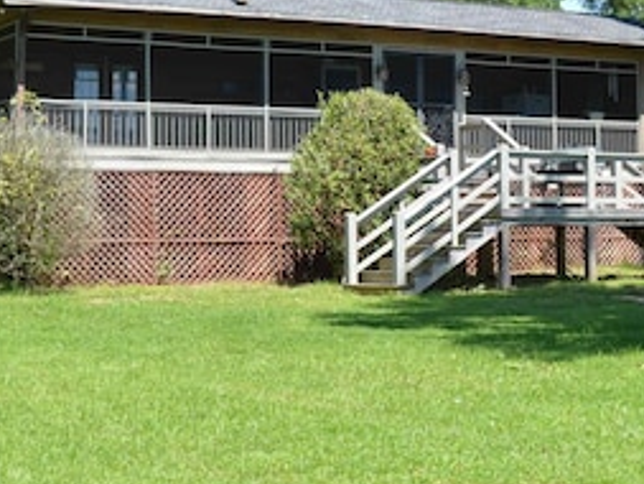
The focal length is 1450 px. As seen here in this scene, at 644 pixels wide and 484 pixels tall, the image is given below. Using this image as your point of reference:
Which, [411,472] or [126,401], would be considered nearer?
[411,472]

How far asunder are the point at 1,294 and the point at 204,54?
9.03 metres

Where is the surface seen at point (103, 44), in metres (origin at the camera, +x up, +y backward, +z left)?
(3.64, -26.67, 4.04)

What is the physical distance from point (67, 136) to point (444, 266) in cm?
579

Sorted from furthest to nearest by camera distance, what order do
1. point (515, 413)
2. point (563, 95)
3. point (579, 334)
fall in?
1. point (563, 95)
2. point (579, 334)
3. point (515, 413)

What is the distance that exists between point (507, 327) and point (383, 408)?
6.02m

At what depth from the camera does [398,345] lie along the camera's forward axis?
1395cm

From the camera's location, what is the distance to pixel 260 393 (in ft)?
35.4

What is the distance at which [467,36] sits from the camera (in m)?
27.0

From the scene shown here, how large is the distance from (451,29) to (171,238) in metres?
6.72

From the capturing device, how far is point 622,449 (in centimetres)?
838

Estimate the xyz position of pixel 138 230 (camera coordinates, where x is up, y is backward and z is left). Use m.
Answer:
(0.19, -23.50, 2.96)

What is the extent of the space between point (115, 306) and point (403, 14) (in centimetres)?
1132

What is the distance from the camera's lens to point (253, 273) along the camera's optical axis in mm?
24347

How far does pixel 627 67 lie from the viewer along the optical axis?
30198mm

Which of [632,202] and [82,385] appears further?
[632,202]

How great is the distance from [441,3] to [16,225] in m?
12.9

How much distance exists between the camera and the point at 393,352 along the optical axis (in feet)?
43.7

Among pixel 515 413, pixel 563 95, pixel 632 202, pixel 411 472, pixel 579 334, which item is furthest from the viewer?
pixel 563 95

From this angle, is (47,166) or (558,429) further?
(47,166)

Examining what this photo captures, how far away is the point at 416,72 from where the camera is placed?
93.4 feet

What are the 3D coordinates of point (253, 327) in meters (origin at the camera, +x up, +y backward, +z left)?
(-0.92, -15.81, 0.74)

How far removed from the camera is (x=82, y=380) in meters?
11.4
